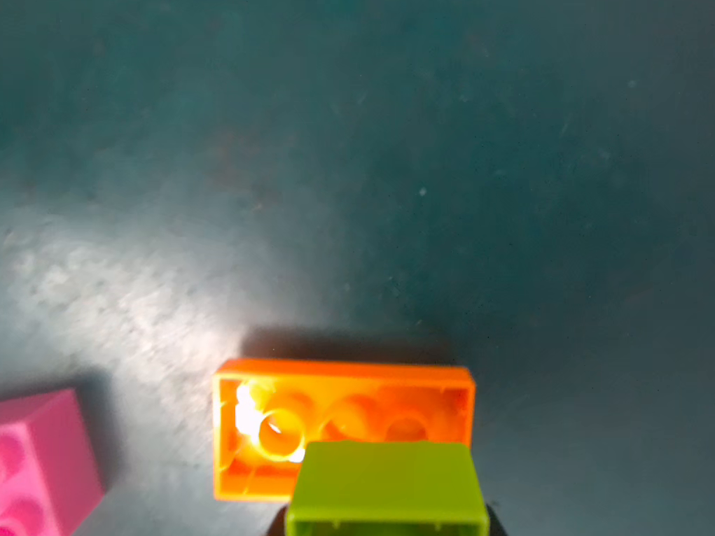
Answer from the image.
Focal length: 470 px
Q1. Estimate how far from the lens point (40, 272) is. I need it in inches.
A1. approx. 5.1 in

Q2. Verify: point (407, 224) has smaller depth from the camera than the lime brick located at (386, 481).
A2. no

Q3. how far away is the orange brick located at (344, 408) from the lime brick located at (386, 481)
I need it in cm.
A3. approx. 3.5 cm

